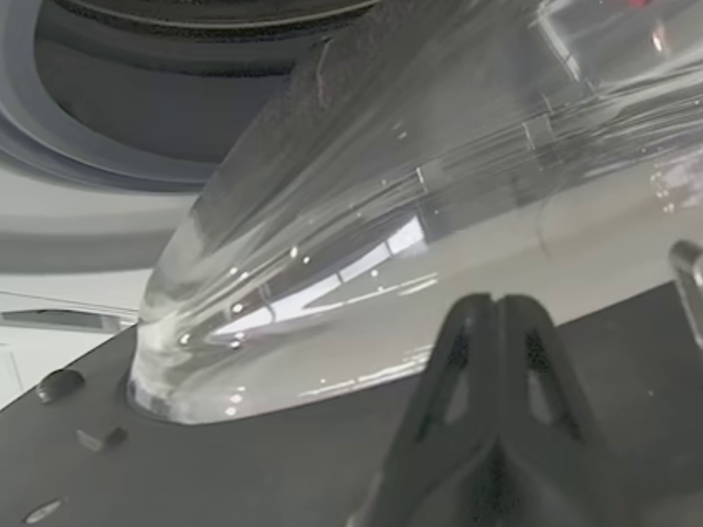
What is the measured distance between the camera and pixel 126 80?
366 mm

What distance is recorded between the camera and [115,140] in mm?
332

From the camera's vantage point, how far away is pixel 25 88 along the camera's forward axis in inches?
10.44

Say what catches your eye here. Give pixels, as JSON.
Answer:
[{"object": "glass bowl", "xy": [569, 62]}]

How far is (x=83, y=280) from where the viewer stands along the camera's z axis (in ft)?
1.383
